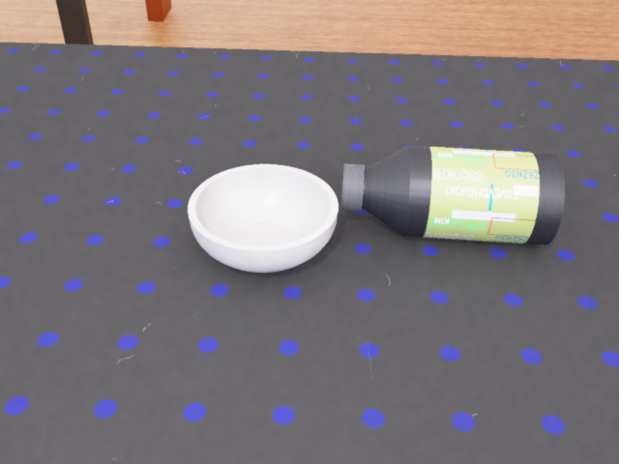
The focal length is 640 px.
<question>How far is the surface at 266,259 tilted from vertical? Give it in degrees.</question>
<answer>7°</answer>
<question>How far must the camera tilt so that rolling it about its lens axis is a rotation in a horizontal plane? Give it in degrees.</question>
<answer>52°</answer>
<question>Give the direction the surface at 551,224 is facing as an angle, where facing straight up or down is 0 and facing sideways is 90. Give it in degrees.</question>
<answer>88°</answer>
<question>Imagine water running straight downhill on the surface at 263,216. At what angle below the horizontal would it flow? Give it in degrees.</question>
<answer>33°</answer>
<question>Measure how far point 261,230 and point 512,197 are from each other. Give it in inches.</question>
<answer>6.3 inches</answer>
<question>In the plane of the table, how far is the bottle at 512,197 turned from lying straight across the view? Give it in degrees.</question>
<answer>5°</answer>
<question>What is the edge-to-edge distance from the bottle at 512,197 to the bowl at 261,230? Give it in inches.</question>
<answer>0.2 inches</answer>
